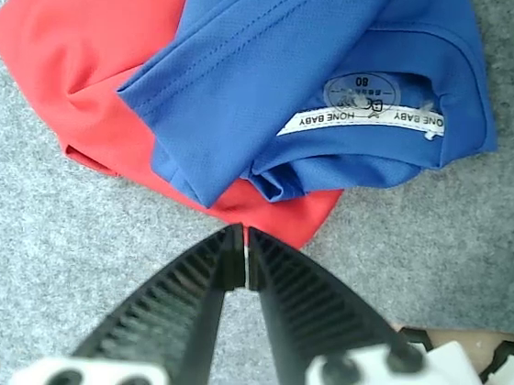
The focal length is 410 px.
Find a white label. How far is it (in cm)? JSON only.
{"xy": [419, 119], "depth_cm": 20.3}
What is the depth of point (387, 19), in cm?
19.5
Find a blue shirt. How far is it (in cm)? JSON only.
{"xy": [320, 68], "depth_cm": 18.6}
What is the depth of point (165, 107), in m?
0.186
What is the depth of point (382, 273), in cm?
23.3
